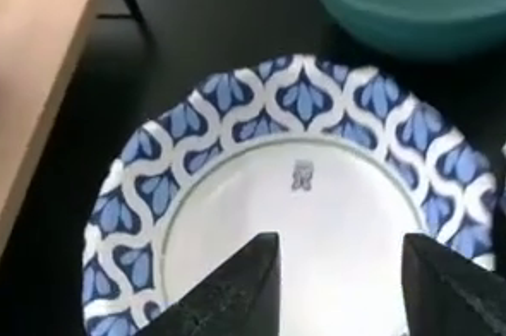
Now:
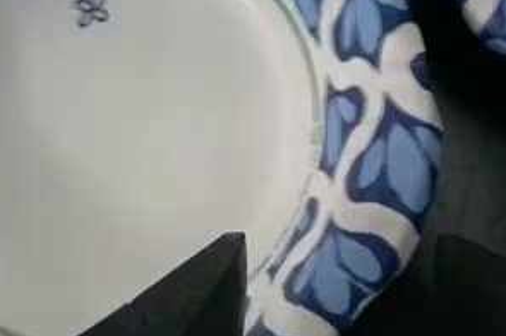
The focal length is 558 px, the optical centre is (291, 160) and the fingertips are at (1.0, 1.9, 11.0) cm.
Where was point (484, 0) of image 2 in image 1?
out of view
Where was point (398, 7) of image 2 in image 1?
[486, 244]
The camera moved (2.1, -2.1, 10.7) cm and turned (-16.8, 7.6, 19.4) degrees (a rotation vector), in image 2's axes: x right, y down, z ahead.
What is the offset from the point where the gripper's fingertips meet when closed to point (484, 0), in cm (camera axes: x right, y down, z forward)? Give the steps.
In image 1: out of view, so can't triangulate
Depth ~ 12.0 cm
Right of the camera = (x - centre x) * depth / focal length = (484 - 291) * 12.0 / 558 = 4.2 cm
Down from the camera = (y - centre y) * depth / focal length = (0 - 160) * 12.0 / 558 = -3.4 cm
From the fingertips = (right, down, depth) - fingertips = (4.2, -3.4, 12.0) - (1.0, 1.9, 11.0) = (3.2, -5.3, 1.0) cm
If I closed now, would that point be between the fingertips? no
